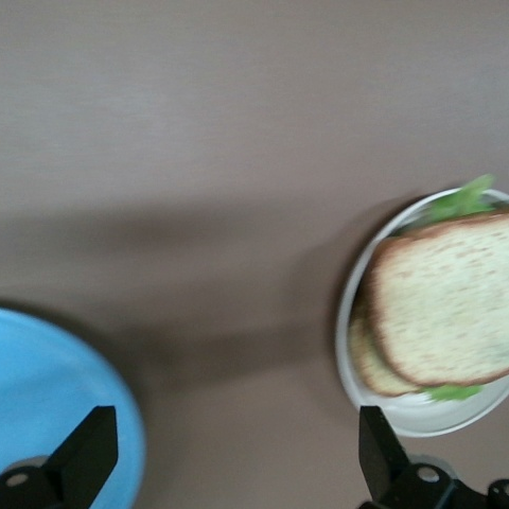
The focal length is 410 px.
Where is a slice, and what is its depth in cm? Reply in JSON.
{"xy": [475, 299], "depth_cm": 26.5}
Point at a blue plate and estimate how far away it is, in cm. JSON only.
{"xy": [11, 382], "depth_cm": 23.9}
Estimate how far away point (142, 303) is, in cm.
26.2
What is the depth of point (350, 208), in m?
0.296
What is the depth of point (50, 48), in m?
0.219
